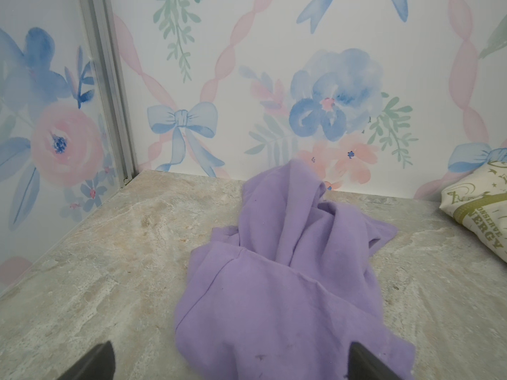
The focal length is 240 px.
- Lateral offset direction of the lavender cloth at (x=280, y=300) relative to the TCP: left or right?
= right
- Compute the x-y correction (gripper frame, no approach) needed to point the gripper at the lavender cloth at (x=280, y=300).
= Right: 41 mm, down: 46 mm.
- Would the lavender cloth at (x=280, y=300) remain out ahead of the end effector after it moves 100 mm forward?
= No.
